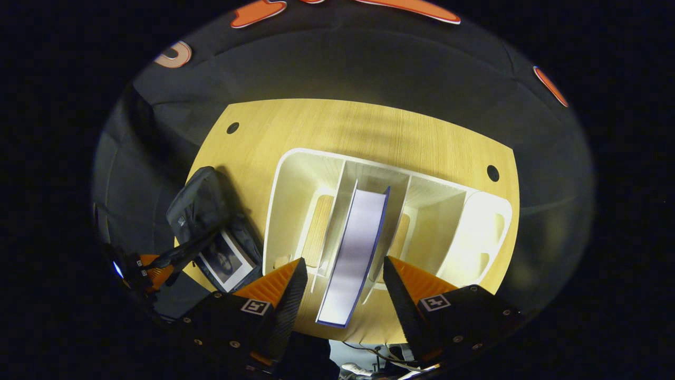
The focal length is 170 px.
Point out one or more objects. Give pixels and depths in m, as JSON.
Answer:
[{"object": "upright book", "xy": [354, 248], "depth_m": 0.131}, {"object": "white bookshelf", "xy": [296, 179], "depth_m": 0.260}]

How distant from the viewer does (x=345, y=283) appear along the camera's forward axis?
0.123m

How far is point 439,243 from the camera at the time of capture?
207mm

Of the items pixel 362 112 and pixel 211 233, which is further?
pixel 362 112

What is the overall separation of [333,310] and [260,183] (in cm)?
37.7

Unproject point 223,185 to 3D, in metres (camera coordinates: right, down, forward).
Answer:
(-0.314, -0.028, 0.376)

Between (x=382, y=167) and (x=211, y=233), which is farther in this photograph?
(x=211, y=233)

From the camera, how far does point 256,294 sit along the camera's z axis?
0.077 m

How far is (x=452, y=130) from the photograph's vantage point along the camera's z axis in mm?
384

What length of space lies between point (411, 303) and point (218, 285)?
0.513 m

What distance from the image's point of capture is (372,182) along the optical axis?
24.1 centimetres

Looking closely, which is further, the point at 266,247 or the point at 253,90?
the point at 253,90

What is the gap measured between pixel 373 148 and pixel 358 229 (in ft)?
1.018

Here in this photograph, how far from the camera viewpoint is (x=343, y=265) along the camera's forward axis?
128 mm

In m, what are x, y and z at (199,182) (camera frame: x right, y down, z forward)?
(-0.398, -0.040, 0.354)

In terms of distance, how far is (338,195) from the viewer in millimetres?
212

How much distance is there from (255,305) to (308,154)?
187mm

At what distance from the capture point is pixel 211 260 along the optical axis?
32.8 cm
